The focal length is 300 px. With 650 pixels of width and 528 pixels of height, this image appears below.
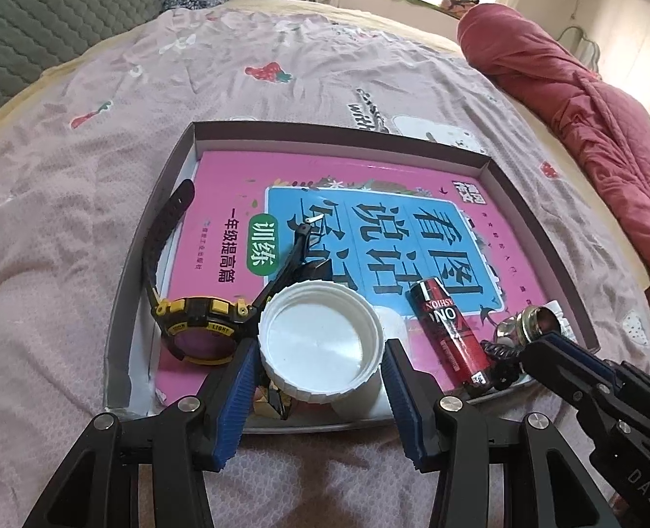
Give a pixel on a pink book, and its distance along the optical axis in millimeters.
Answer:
(377,186), 247 millimeters

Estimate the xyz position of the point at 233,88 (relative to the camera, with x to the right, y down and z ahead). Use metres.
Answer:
(-0.117, -0.225, 0.328)

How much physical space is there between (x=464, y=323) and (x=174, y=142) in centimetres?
27.4

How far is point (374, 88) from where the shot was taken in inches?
16.20

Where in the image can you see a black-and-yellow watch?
(196, 324)

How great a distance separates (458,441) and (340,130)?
0.247 metres

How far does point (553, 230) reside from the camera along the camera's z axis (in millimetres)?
295

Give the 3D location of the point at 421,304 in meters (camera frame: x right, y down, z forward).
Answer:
(0.058, 0.024, 0.173)

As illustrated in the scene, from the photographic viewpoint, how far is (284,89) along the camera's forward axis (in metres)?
0.351

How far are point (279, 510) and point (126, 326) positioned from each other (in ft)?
0.373

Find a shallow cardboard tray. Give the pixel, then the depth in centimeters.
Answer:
[328,133], 24.8 centimeters

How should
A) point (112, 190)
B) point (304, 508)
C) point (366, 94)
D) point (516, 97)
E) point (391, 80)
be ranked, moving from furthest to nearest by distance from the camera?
point (516, 97)
point (391, 80)
point (366, 94)
point (112, 190)
point (304, 508)

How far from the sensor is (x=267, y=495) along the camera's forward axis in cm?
10.7

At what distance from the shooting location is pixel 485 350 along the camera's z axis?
15.9 centimetres

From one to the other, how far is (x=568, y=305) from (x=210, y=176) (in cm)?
30.6

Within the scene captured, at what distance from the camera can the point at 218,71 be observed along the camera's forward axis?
354 millimetres

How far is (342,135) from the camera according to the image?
250mm

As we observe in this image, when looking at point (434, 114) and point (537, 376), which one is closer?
point (537, 376)

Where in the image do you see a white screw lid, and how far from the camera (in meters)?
(323, 341), 0.117 meters

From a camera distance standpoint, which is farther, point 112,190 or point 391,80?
point 391,80

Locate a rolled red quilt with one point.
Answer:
(597,128)

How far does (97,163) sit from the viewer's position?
8.02 inches
